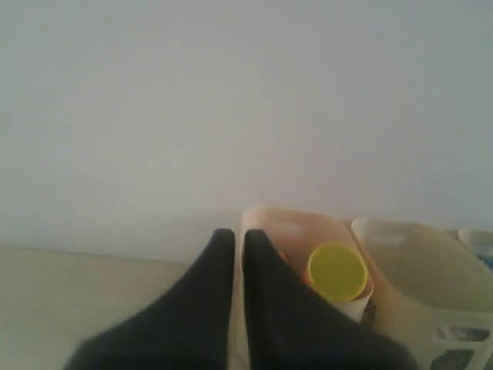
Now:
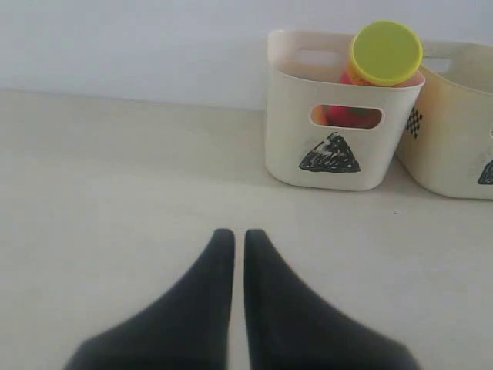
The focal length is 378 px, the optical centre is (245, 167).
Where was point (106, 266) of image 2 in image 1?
out of view
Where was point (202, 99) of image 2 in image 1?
[183, 257]
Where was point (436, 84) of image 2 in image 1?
[384, 288]
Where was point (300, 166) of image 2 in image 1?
hidden
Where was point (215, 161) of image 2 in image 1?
hidden
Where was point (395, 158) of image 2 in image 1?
hidden
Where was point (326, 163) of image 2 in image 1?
hidden
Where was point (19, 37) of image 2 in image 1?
[20, 204]
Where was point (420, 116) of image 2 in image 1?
[374, 308]
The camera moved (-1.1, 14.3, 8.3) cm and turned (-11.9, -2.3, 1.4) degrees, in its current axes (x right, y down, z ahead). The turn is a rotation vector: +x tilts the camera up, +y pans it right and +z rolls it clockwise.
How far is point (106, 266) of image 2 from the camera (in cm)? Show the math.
In image 1: out of view, so can't triangulate
Depth ≈ 34.7 cm
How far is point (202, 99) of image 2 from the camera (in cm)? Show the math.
In image 1: (183, 257)
Lens distortion: small
Without the rotation = (183, 257) rotated by (11.9, 2.3, -1.4) degrees = (201, 178)
Disparity in y = 178 − 99 = 79 px
Pixels from centre = 178 − 167 = 11 px
Depth = (focal length × move down − pixels from centre × move ahead) ÷ disparity = (378 × 14.3 − 11 × 8.3) ÷ 79 = (5405.4 − 91.3) ÷ 79 = 5314.1 ÷ 79 = 67.3 cm
